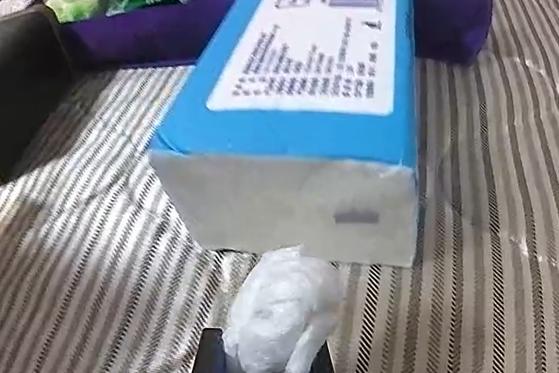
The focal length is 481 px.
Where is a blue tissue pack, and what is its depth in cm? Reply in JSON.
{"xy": [308, 97], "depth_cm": 15.7}
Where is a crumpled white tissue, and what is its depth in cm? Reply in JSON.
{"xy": [280, 315], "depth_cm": 9.9}
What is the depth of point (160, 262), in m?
0.201
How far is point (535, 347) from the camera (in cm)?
14.6
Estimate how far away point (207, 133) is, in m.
0.155
